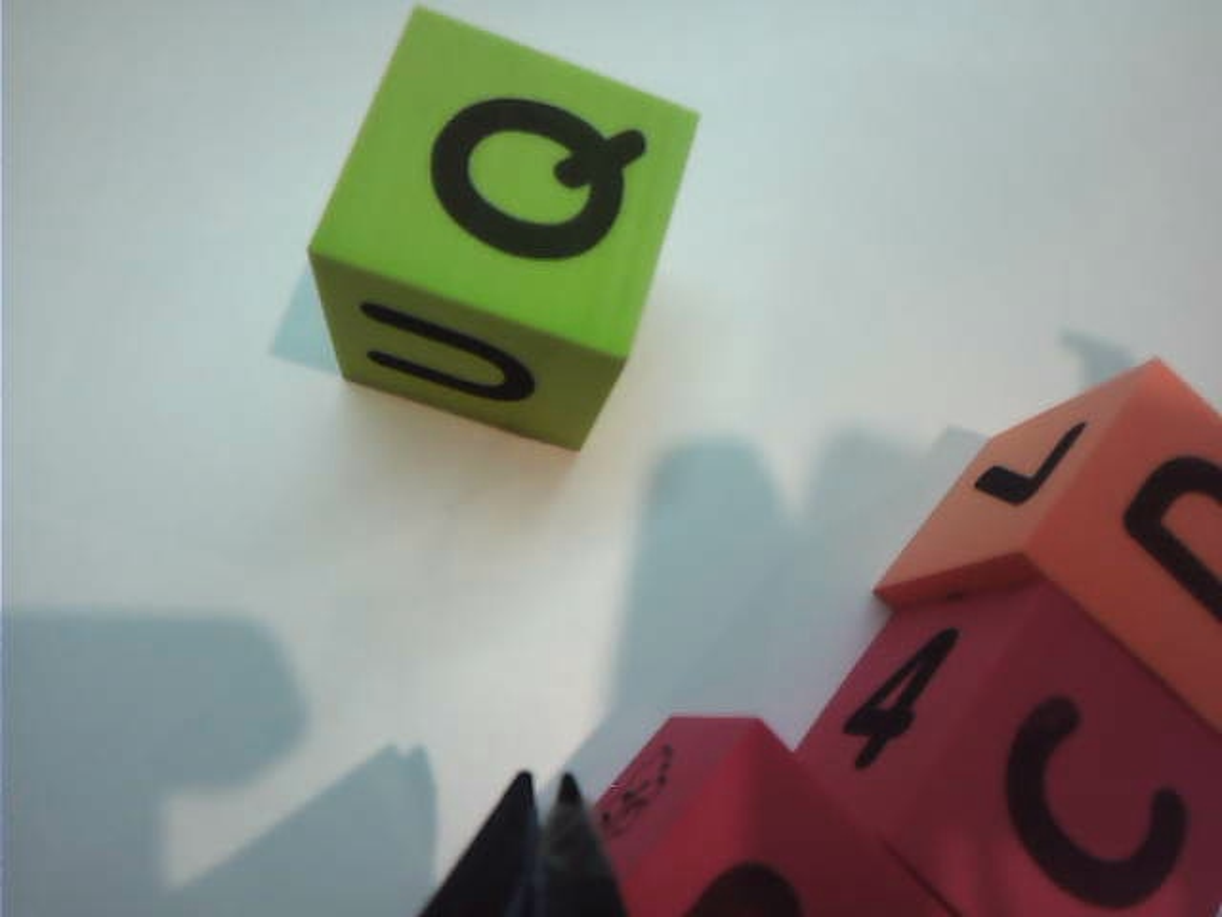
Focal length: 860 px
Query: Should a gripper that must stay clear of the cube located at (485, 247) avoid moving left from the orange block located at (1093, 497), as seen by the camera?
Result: yes
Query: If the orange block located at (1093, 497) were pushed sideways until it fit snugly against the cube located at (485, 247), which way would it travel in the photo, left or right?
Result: left
